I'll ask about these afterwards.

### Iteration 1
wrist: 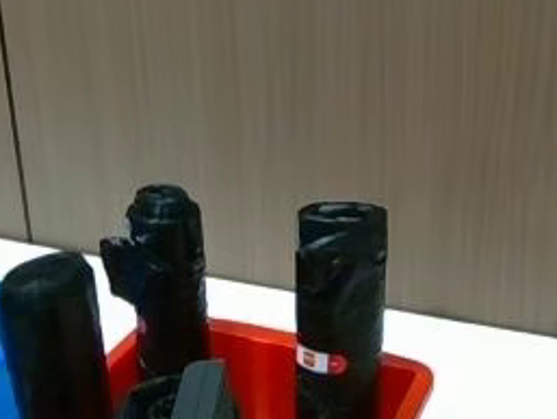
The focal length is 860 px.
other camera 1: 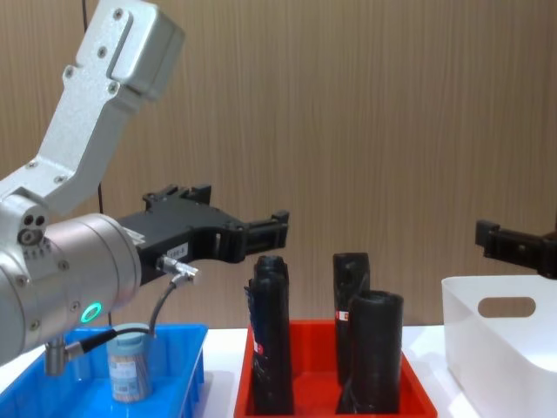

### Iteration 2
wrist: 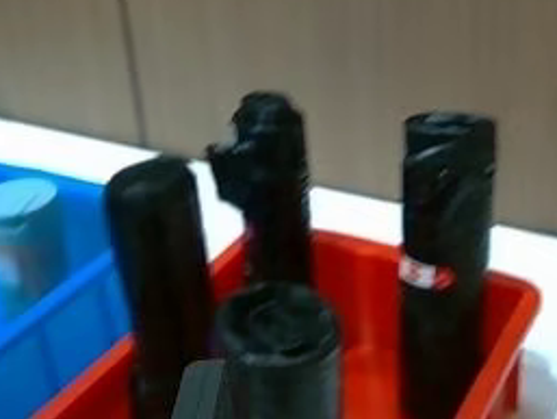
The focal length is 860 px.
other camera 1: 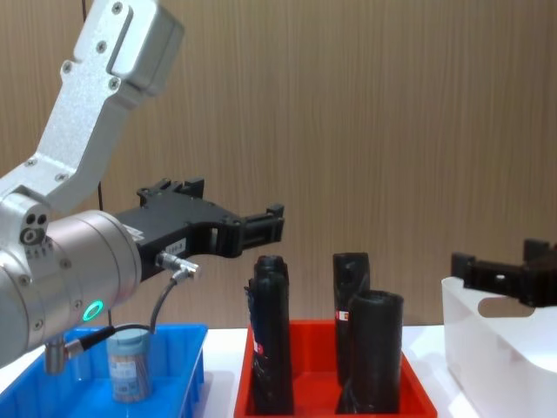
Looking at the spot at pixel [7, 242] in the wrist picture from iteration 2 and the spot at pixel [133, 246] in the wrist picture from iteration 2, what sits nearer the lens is the spot at pixel [133, 246] in the wrist picture from iteration 2.
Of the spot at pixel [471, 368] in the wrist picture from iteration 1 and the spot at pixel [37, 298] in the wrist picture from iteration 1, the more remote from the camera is the spot at pixel [471, 368] in the wrist picture from iteration 1.
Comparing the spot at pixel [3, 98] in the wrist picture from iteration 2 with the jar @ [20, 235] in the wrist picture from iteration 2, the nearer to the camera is the jar @ [20, 235] in the wrist picture from iteration 2.
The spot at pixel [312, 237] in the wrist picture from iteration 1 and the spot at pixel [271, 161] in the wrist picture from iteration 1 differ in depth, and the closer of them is the spot at pixel [312, 237] in the wrist picture from iteration 1.
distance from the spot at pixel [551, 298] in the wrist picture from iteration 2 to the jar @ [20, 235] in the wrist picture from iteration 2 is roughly 334 mm
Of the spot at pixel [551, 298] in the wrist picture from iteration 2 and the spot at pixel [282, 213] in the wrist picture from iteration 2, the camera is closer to the spot at pixel [282, 213] in the wrist picture from iteration 2.
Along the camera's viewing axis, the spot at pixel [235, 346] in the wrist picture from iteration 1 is 514 mm out.
